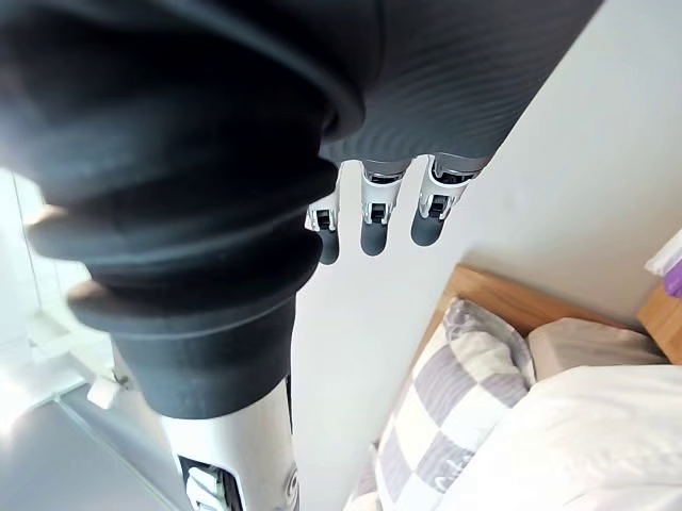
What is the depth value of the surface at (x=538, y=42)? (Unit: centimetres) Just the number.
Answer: 6.0
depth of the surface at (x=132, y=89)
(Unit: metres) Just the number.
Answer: 0.041
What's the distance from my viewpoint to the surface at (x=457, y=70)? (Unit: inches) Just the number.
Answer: 2.5
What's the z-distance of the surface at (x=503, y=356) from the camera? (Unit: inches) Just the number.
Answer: 23.0
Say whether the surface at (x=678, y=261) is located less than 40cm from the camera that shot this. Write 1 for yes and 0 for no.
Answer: 0
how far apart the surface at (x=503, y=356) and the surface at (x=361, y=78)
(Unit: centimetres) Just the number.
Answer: 63.7
